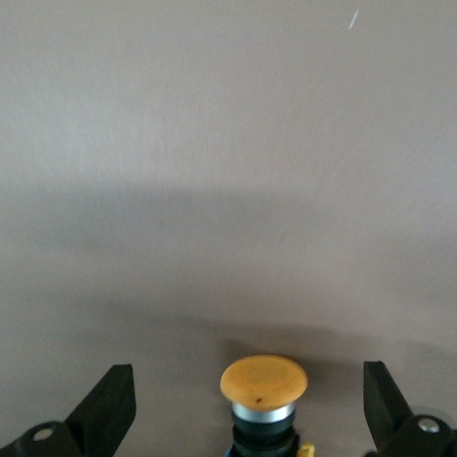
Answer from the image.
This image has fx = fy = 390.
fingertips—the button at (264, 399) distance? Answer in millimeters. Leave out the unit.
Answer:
14
